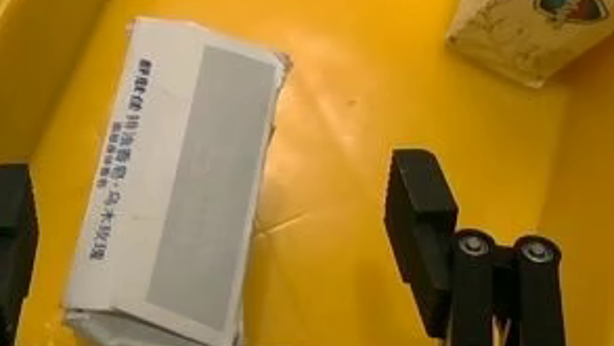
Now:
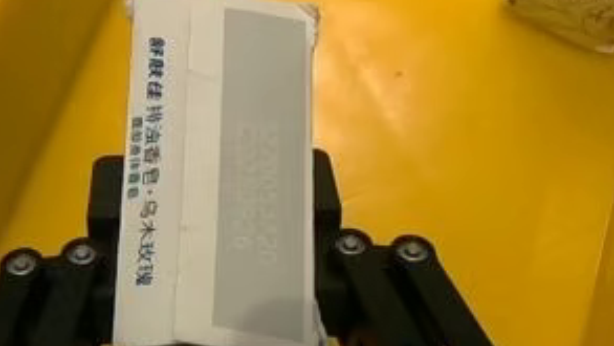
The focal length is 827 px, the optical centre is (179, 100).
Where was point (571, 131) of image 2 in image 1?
[503, 155]
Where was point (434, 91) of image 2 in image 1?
[383, 118]
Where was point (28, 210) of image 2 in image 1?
hidden
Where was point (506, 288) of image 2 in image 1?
hidden
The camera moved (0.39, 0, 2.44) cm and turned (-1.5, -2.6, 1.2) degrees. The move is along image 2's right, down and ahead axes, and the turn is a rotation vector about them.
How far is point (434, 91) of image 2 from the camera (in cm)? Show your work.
In image 1: (383, 118)
Lens distortion: small
With the camera's turn undone = (383, 118) rotated by (1.5, 2.6, -1.2) degrees = (423, 92)
Parallax in x = 423 - 434 = -11 px
Pixels from centre = 423 - 179 = 244 px
Depth = (focal length * move right - pixels from centre * move ahead) / parallax = (827 * 0.39 - 244 * 2.44) / (-11) = (322.53 - 595.36) / (-11) = -272.83 / (-11) = 24.8 cm
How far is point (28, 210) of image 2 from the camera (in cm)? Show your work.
In image 1: hidden, so can't triangulate
Depth ~ 23.7 cm
